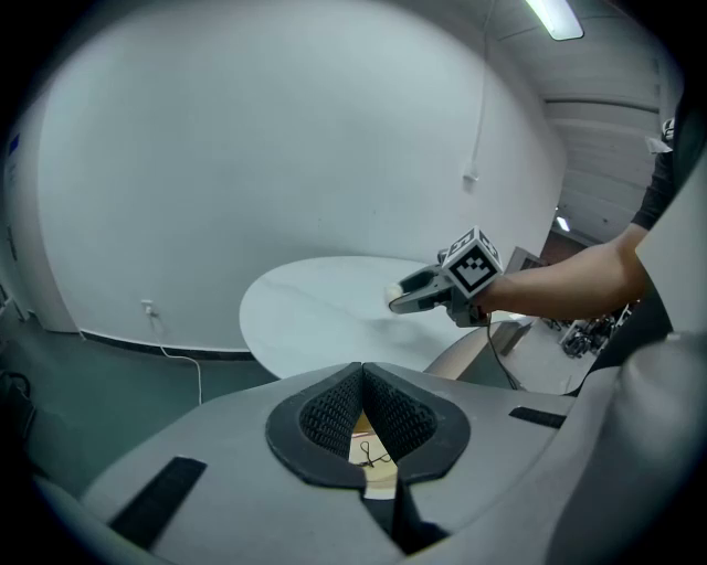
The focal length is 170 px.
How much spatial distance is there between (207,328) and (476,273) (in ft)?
4.021

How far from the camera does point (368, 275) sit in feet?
2.119

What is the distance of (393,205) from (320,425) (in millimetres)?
847

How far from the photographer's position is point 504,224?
1053mm

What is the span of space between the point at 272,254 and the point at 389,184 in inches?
24.71

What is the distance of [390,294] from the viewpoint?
0.334m

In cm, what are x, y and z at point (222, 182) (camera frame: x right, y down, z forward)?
(-53.4, -39.7, 49.9)

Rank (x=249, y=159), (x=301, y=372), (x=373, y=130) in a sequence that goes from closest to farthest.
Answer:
(x=301, y=372), (x=249, y=159), (x=373, y=130)

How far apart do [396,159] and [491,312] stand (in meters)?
0.738

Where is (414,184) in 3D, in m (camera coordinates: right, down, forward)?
(0.285, -0.481, 0.733)

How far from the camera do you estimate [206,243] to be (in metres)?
0.582

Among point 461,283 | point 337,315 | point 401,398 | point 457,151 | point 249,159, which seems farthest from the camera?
point 457,151

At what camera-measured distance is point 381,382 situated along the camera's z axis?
3.34 inches

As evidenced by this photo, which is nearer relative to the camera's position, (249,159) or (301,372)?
(301,372)

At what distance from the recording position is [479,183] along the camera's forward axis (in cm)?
81.9

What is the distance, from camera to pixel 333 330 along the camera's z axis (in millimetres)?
353

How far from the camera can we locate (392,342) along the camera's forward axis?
35.4 cm

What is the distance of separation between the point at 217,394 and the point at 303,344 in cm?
98.3

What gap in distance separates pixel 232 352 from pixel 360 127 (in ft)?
4.696

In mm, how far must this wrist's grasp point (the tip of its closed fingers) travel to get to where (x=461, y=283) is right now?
186

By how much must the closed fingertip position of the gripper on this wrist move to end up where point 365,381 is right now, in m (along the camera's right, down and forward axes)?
(-0.003, 0.010, -0.012)

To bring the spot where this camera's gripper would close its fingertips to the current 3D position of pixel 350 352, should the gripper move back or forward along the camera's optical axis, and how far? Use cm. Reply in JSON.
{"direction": "forward", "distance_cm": 19.9}

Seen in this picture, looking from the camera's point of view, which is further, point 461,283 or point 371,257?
point 371,257

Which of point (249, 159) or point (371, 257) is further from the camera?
point (371, 257)

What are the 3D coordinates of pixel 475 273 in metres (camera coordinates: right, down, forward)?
(0.164, -0.012, 0.204)

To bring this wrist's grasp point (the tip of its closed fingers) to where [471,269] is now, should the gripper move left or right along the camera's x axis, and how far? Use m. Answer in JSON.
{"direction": "right", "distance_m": 0.150}

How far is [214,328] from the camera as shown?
2.583 ft
